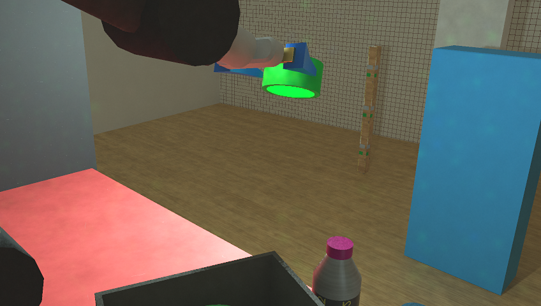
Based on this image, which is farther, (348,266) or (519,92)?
(519,92)

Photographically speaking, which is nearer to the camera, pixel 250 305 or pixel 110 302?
pixel 110 302

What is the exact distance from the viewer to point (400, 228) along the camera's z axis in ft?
7.908

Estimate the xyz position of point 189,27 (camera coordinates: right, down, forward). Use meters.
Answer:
(-0.082, -0.127, 0.468)

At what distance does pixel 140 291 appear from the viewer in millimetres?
473

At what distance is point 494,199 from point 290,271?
1.568m

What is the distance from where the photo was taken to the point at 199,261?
2.402 ft

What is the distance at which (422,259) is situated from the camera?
209.5 centimetres

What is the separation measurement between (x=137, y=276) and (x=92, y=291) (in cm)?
6.6

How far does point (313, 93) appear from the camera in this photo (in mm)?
738

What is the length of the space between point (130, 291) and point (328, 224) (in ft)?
6.667

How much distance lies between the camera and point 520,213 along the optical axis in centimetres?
177.9

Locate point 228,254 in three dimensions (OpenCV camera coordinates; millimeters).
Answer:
(-69, 166, 754)

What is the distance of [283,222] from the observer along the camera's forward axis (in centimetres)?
243.5

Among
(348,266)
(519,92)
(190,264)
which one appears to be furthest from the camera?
(519,92)

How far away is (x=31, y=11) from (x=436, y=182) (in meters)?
1.630

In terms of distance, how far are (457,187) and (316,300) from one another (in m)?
1.622

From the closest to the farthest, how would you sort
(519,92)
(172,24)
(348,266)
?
(172,24) < (348,266) < (519,92)

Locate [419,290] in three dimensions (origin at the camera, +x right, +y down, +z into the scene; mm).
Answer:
(617, 569, 1908)

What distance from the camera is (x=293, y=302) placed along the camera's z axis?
1.638 ft

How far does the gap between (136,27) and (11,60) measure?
1.910 ft

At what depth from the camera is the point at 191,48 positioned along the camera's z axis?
476mm

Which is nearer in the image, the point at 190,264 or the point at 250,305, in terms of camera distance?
the point at 250,305
